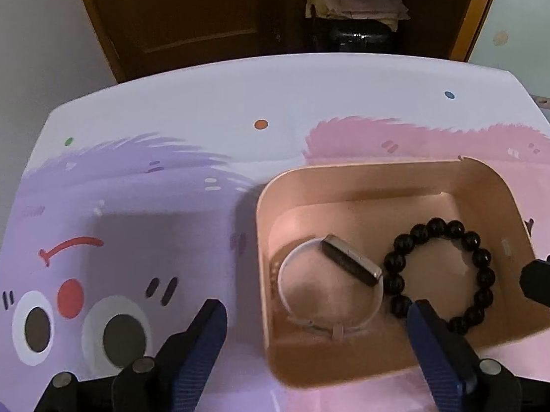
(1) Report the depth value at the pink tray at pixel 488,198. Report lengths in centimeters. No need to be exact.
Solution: 21 cm.
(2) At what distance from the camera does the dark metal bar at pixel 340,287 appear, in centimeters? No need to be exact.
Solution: 20 cm.
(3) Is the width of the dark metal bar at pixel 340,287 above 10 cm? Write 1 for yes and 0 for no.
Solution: 0
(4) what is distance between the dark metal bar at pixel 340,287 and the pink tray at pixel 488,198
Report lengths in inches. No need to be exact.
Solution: 5 in.
